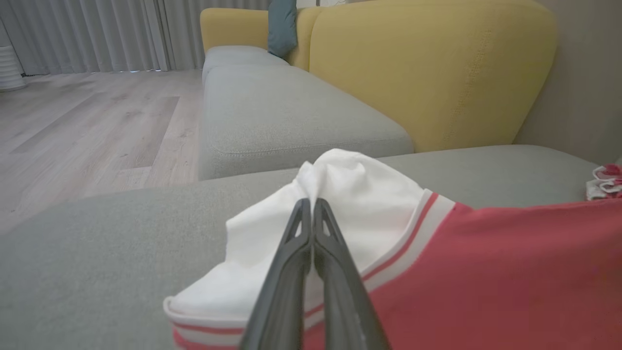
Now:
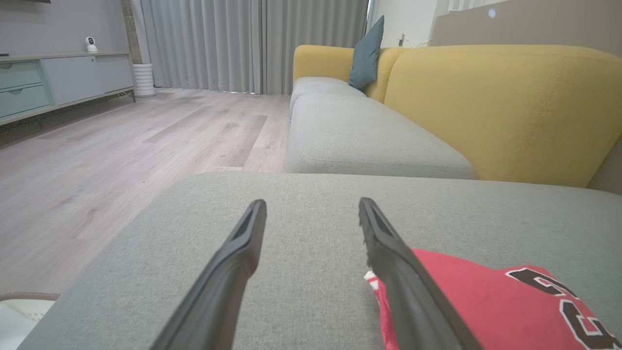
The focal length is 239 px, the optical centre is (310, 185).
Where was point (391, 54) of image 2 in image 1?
[309, 15]
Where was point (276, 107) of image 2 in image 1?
[190, 85]
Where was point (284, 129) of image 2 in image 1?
[202, 110]
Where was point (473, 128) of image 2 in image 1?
[405, 92]
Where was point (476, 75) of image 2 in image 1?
[402, 31]
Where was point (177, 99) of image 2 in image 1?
[58, 89]
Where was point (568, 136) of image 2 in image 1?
[500, 93]
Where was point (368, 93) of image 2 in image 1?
[291, 61]
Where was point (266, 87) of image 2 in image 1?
[173, 61]
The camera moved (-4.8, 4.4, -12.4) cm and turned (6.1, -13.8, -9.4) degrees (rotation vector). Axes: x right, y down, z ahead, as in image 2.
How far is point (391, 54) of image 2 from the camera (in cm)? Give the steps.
Same point in image 1: (309, 15)
Lens distortion: small
Without the rotation = (309, 15) rotated by (-6.1, 13.8, 9.4) degrees = (391, 51)
Disparity in y = 51 − 54 = -3 px, too small to triangulate
Depth by eye ≈ 162.0 cm
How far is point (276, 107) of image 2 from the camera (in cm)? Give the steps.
Same point in image 1: (190, 85)
Lens distortion: small
Without the rotation = (190, 85) rotated by (-6.1, 13.8, 9.4) degrees = (272, 108)
Disparity in x = 272 − 276 = -4 px, too small to triangulate
Depth by eye ≈ 279.7 cm
